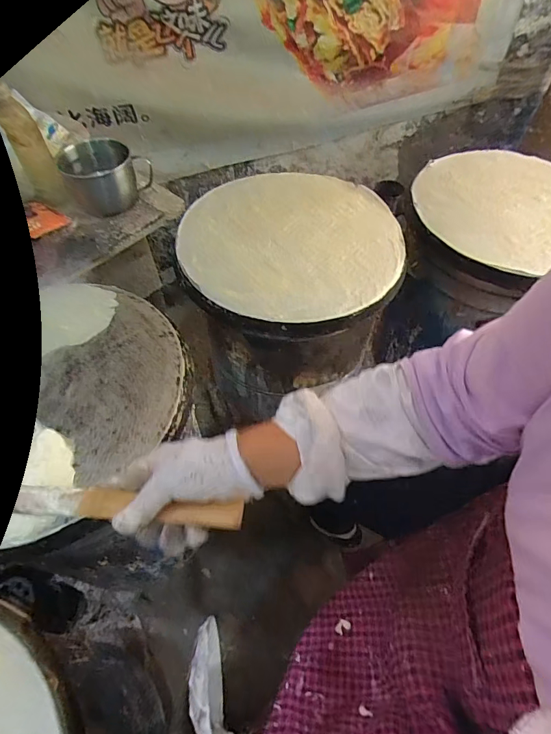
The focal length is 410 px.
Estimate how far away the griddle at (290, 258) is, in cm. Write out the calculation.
Edge pixels: (175, 248), (405, 248)
Actual span ≈ 39.6 cm
Apparent span = 405 - 175 = 230 px
Depth = focal length · actual span / apparent span = 410 · 39.6 / 230 = 70.6 cm
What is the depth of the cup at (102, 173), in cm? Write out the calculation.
Edge pixels: (58, 168), (137, 168)
Actual span ≈ 16.3 cm
Apparent span = 137 - 58 = 79 px
Depth = focal length · actual span / apparent span = 410 · 16.3 / 79 = 84.6 cm
